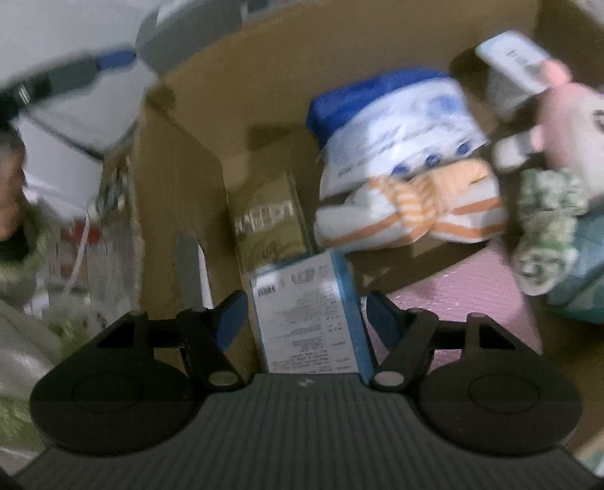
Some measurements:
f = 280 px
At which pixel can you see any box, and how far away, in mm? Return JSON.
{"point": [211, 113], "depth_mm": 230}
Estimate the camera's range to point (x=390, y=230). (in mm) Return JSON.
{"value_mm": 203}
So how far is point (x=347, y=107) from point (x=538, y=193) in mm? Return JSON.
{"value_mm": 175}
